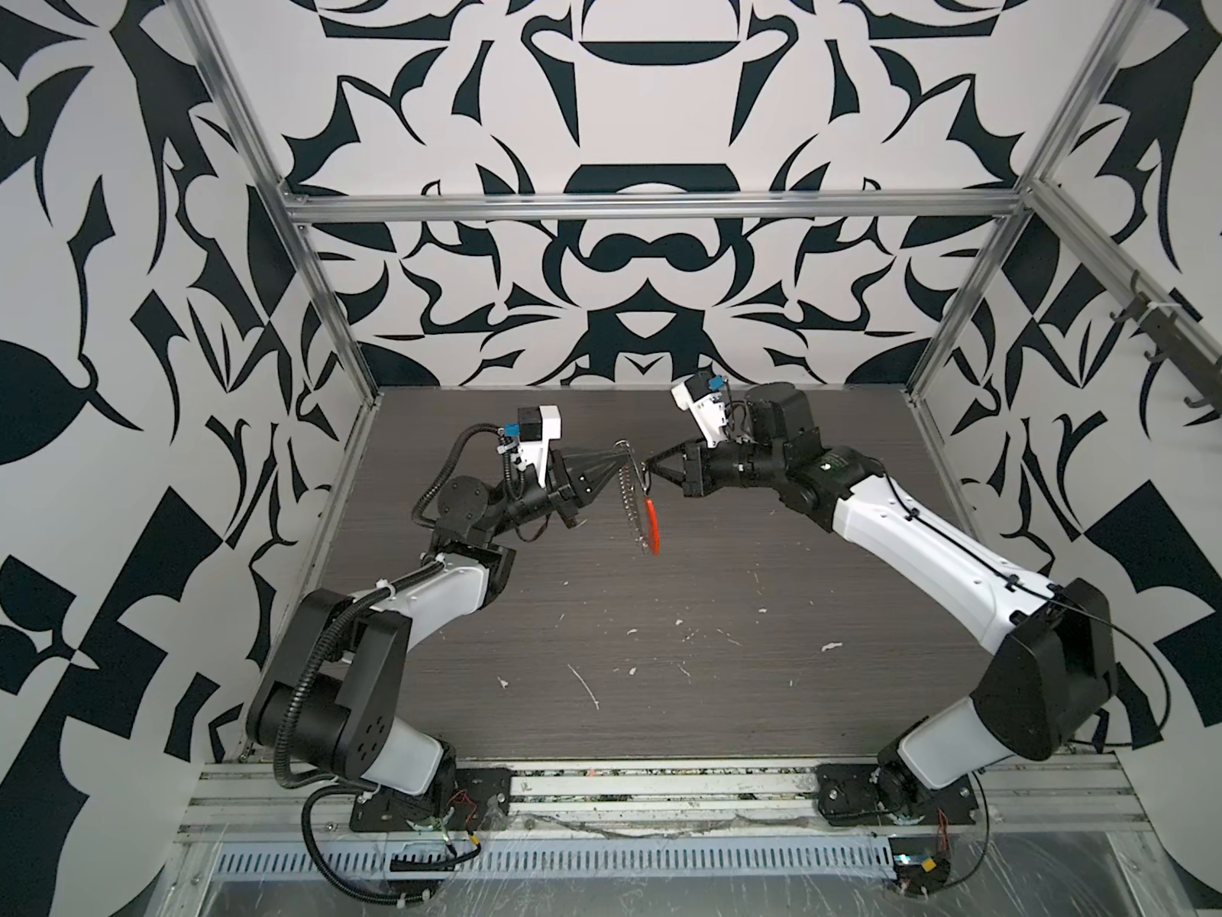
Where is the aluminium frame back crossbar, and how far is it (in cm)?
(999, 207), 96.5 cm
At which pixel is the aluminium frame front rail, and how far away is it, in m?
(583, 801), 0.764 m
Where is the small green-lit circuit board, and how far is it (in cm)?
(921, 869), 71.4 cm
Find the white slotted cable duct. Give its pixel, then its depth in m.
(736, 862), 0.714 m
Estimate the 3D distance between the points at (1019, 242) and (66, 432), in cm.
135.3
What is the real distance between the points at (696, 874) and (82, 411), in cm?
86.7
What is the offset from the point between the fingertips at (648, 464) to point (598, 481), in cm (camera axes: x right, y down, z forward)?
-6.4, 1.9, -6.3
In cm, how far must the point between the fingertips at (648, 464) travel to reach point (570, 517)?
14.6
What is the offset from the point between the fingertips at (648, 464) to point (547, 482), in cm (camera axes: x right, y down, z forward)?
-12.2, 1.8, -10.4
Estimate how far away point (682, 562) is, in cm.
98.0
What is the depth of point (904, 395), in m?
1.264
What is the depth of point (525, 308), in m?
1.135
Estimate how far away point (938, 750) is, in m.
0.599
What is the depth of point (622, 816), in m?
0.745
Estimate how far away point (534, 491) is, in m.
0.689
